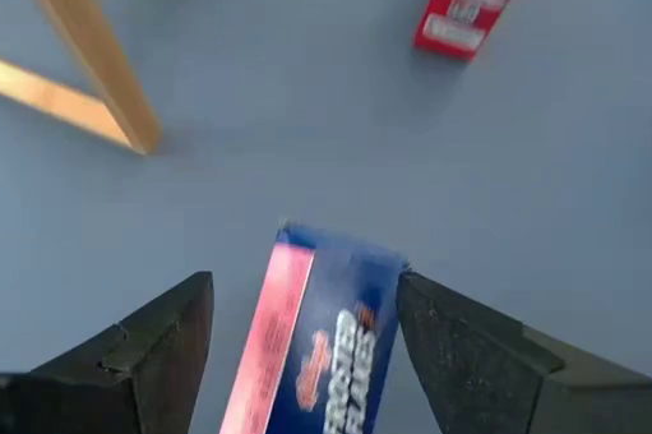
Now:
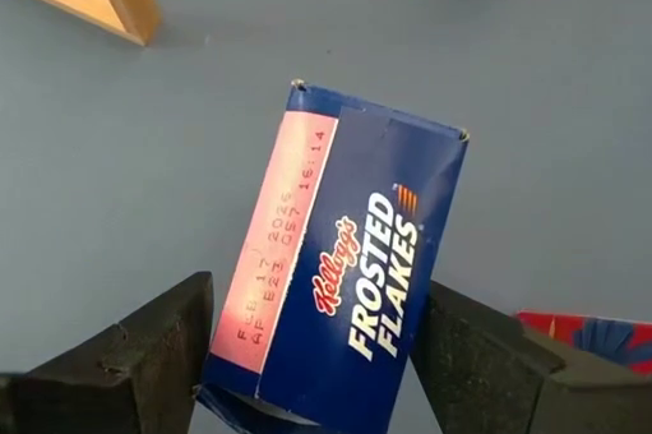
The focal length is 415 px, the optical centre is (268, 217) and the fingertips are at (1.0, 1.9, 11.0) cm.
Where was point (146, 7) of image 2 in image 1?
[148, 124]
